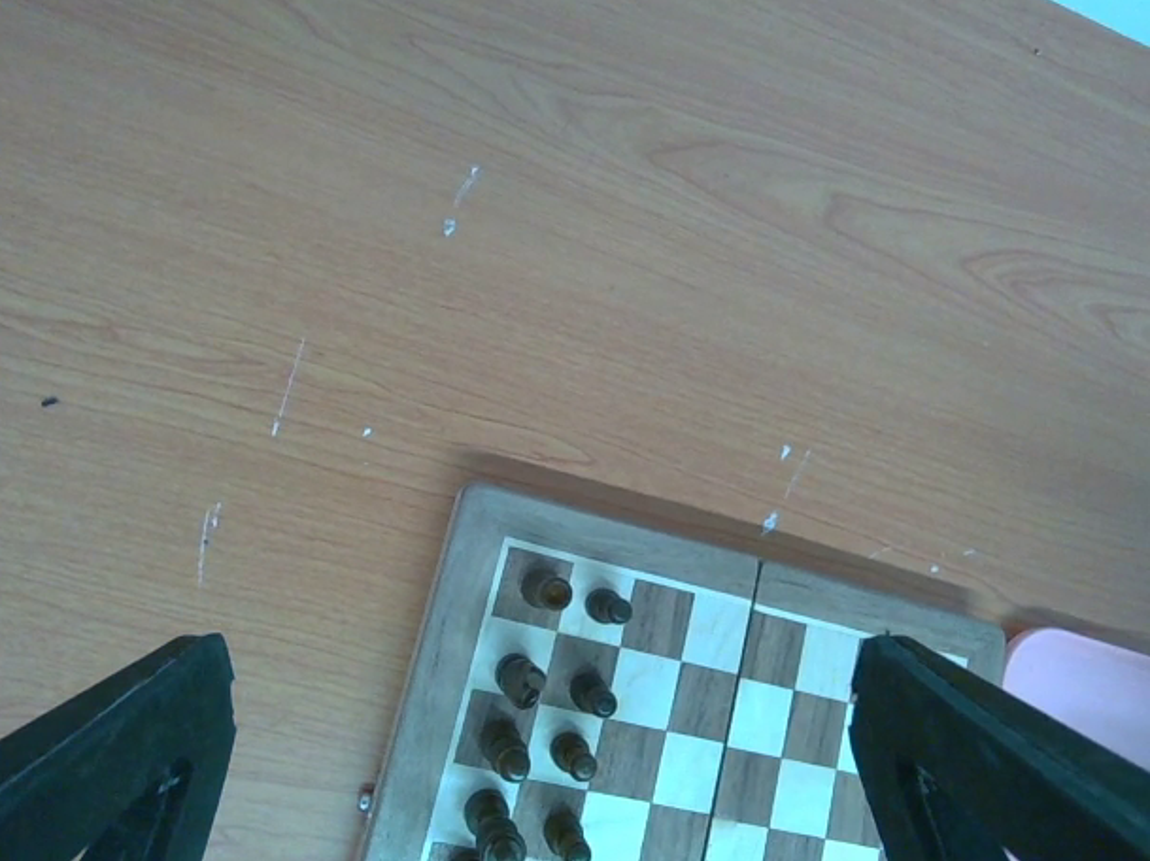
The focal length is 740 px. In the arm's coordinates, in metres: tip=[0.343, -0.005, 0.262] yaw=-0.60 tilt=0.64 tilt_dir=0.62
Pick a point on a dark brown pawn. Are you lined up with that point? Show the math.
Dark brown pawn: at (569, 750)
Going straight down, the gripper lands at: (411, 578)
Offset right in the image ≈ 0.063 m
Offset up in the image ≈ -0.069 m
Image right, in the arm's axes = (cos(yaw), sin(yaw)) = (cos(-0.60), sin(-0.60)) = (0.825, -0.565)
Image up, in the arm's axes = (-sin(yaw), cos(yaw)) = (0.565, 0.825)
Move = offset right · image right + offset up · image up = 0.063 · (0.825, -0.565) + (-0.069) · (0.565, 0.825) = (0.013, -0.093) m
Target = tip + move = (0.343, -0.005) + (0.013, -0.093) = (0.356, -0.098) m
Length of the move = √(0.013² + (-0.093)²) = 0.094 m
Lined up (within 0.02 m)? 0.094 ≥ 0.02, so no
